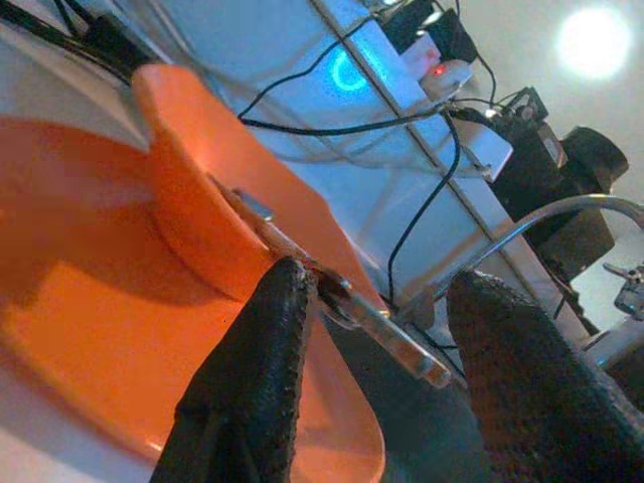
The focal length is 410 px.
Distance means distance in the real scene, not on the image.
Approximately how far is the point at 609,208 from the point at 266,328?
0.574 meters

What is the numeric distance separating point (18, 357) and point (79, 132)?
0.140m

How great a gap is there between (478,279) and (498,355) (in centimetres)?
2.2

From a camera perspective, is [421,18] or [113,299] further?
[421,18]

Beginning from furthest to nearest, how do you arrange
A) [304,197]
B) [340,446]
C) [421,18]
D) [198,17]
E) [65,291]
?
[421,18] → [198,17] → [304,197] → [340,446] → [65,291]

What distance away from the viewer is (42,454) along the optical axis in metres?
0.106

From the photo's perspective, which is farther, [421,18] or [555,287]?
[555,287]

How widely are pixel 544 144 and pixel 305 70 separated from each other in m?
0.446

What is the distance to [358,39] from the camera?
0.465m

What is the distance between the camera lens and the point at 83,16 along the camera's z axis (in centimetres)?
37.4

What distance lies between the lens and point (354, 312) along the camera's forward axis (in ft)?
0.359

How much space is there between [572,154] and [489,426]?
0.827 m

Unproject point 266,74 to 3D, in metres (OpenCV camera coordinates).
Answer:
(-0.070, -0.199, 0.474)

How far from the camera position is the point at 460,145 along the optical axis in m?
0.540

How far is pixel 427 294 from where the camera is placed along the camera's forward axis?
567 millimetres

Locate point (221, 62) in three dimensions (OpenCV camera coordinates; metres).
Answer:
(-0.117, -0.206, 0.456)

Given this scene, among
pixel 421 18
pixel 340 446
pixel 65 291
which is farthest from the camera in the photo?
pixel 421 18

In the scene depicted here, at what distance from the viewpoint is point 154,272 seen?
190 mm

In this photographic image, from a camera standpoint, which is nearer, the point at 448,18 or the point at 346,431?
the point at 346,431

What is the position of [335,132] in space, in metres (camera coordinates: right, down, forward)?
(0.011, -0.122, 0.442)

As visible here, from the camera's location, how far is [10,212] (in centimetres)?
14.0

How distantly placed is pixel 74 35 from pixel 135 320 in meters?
0.328

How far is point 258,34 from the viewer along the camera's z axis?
454 millimetres
